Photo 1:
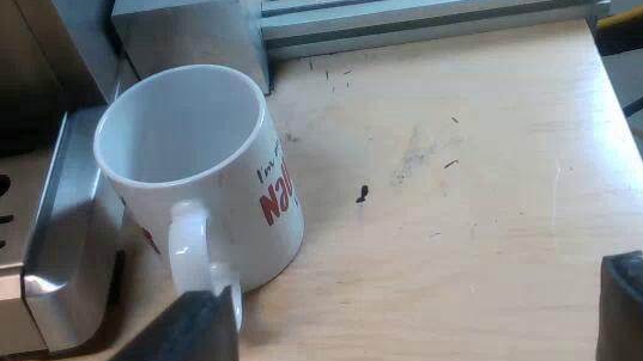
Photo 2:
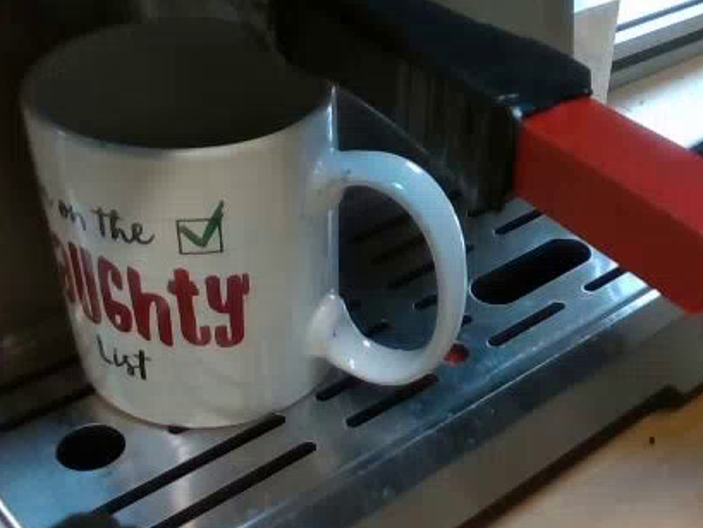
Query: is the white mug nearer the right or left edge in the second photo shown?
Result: left
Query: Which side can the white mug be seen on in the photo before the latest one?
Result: left
